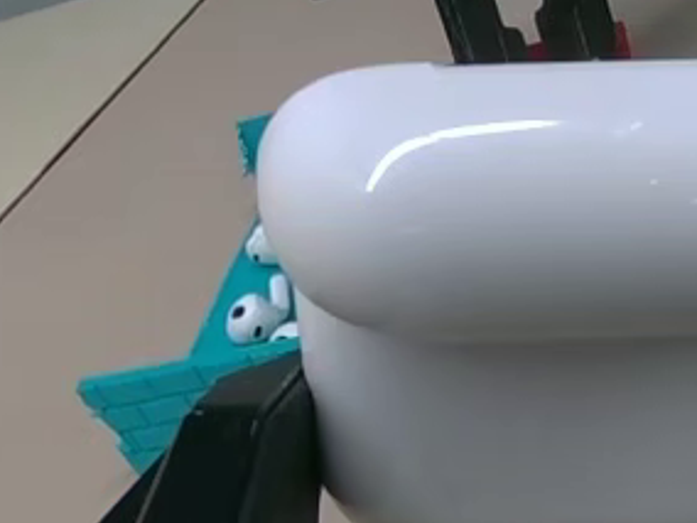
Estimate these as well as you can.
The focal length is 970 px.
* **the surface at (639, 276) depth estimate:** 0.068 meters
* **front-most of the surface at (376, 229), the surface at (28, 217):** the surface at (376, 229)
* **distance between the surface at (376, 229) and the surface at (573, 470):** 0.032 meters
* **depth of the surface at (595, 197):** 0.067 meters
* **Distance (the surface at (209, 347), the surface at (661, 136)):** 0.237 meters
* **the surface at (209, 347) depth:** 0.293 meters
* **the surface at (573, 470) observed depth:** 0.084 meters
